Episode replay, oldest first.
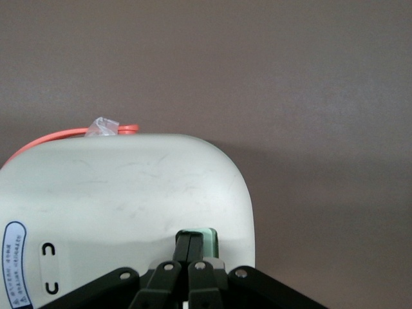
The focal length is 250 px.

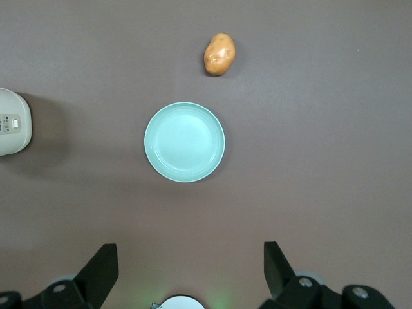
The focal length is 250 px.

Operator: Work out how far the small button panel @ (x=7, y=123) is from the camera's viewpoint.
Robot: I'd estimate 0.541 metres.
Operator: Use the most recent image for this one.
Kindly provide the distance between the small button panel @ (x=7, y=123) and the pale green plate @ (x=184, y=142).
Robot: Approximately 0.394 metres.
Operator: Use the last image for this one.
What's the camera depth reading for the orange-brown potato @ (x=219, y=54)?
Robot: Its depth is about 0.545 metres.
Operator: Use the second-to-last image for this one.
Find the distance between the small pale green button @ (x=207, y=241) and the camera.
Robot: Estimated at 0.154 metres.
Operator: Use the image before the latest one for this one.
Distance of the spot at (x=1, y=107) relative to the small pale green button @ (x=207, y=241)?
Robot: About 0.354 metres.
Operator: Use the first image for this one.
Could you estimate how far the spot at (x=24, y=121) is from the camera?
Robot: Somewhere near 0.335 metres.
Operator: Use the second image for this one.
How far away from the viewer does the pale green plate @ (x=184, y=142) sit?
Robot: 0.622 metres or so.
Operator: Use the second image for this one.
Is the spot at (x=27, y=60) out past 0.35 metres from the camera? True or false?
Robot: True
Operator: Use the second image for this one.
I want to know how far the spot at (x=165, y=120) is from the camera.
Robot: I'd estimate 0.612 metres.
